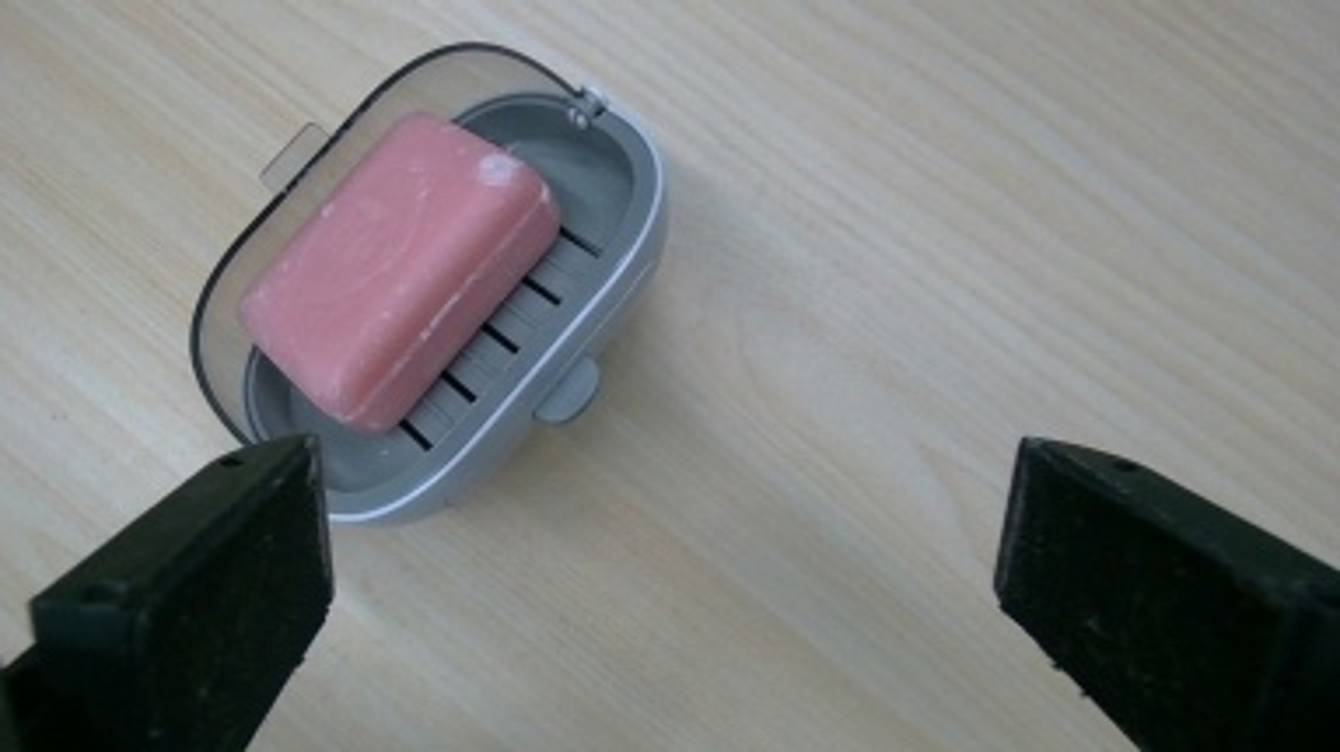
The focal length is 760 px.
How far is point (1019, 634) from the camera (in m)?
0.234
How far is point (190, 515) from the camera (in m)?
0.072
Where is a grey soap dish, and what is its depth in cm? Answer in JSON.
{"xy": [603, 281], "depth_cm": 18.5}
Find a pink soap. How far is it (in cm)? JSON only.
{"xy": [400, 260], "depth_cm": 17.7}
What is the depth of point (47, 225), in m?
0.250
